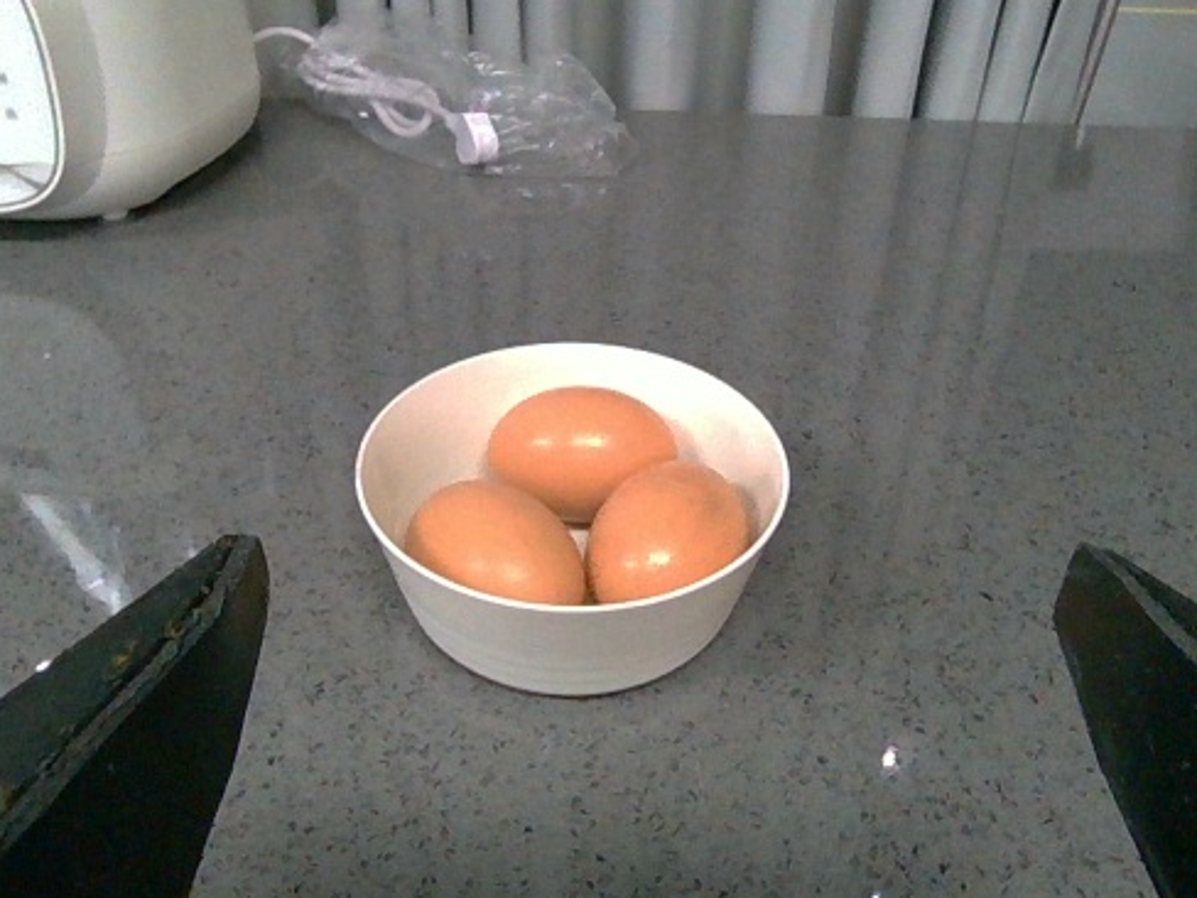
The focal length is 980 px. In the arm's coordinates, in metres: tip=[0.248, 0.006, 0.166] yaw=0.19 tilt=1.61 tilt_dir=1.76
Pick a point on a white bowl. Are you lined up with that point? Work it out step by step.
White bowl: pixel (423, 445)
Spot straight below the gripper: below the image
Error right in the image: about -0.053 m
Error up in the image: about 0.170 m
Image right, in the arm's axes = (cos(yaw), sin(yaw)) = (cos(0.19), sin(0.19)) = (0.982, 0.189)
Image up, in the arm's axes = (-sin(yaw), cos(yaw)) = (-0.189, 0.982)
Move = error right * image right + error up * image up = -0.053 * (0.982, 0.189) + 0.170 * (-0.189, 0.982) = (-0.084, 0.157) m
Goal = tip + move = (0.248, 0.006) + (-0.084, 0.157) = (0.164, 0.163) m
Distance to move = sqrt((-0.084)^2 + 0.157^2) = 0.178 m
Lined up (within 0.02 m)? 0.178 >= 0.02, so no
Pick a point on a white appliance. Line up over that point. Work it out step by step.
White appliance: pixel (18, 28)
Spot straight below the gripper: below the image
Error right in the image: about -0.251 m
Error up in the image: about 0.368 m
Image right, in the arm's axes = (cos(yaw), sin(yaw)) = (cos(0.19), sin(0.19)) = (0.982, 0.189)
Image up, in the arm's axes = (-sin(yaw), cos(yaw)) = (-0.189, 0.982)
Move = error right * image right + error up * image up = -0.251 * (0.982, 0.189) + 0.368 * (-0.189, 0.982) = (-0.316, 0.314) m
Goal = tip + move = (0.248, 0.006) + (-0.316, 0.314) = (-0.068, 0.320) m
Distance to move = sqrt((-0.316)^2 + 0.314^2) = 0.445 m
Lined up before the move (within 0.02 m)? 0.445 >= 0.02, so no
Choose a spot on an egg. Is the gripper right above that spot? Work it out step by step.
Egg: pixel (673, 523)
Spot straight below the gripper: below the image
Error right in the image: about 0.018 m
Error up in the image: about 0.125 m
Image right, in the arm's axes = (cos(yaw), sin(yaw)) = (cos(0.19), sin(0.19)) = (0.982, 0.189)
Image up, in the arm's axes = (-sin(yaw), cos(yaw)) = (-0.189, 0.982)
Move = error right * image right + error up * image up = 0.018 * (0.982, 0.189) + 0.125 * (-0.189, 0.982) = (-0.006, 0.126) m
Goal = tip + move = (0.248, 0.006) + (-0.006, 0.126) = (0.242, 0.132) m
Distance to move = sqrt((-0.006)^2 + 0.126^2) = 0.126 m
Lined up (within 0.02 m)? 0.126 >= 0.02, so no
